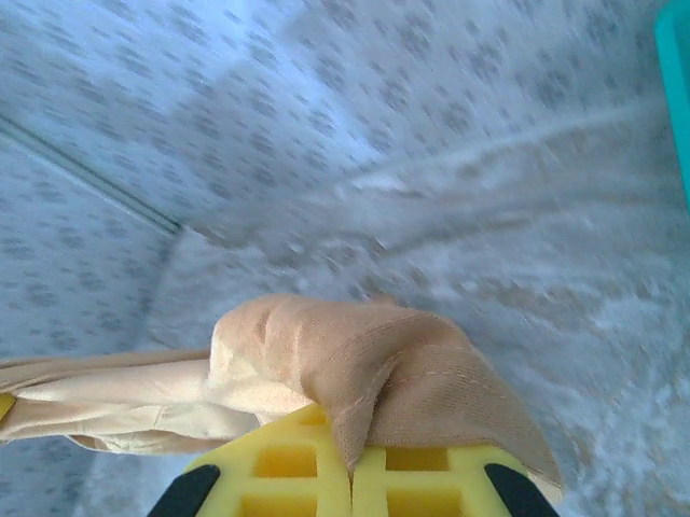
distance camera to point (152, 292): 0.892 meters
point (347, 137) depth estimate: 0.614 meters
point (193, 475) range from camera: 0.062 meters
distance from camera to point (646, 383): 0.341 meters
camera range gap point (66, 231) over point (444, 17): 0.330 meters
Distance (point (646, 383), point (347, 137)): 0.461 meters
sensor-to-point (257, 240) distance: 0.720 meters
